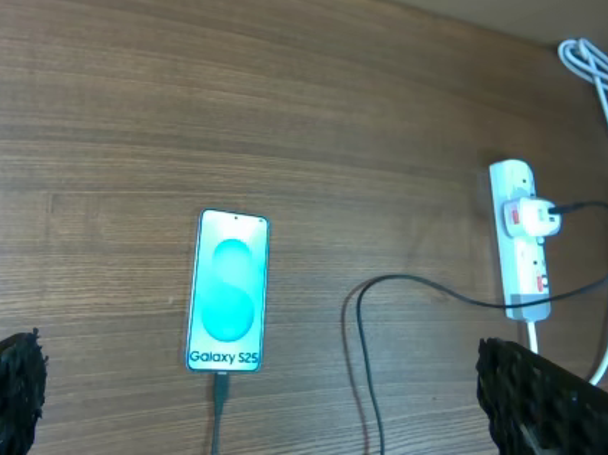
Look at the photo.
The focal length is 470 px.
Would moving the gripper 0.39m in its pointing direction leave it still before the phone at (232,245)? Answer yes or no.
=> no
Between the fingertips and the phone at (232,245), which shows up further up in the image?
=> the phone at (232,245)
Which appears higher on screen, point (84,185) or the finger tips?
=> point (84,185)
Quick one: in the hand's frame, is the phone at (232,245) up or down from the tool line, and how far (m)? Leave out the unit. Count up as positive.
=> -0.166
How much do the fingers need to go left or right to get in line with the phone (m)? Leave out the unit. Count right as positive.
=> -0.036
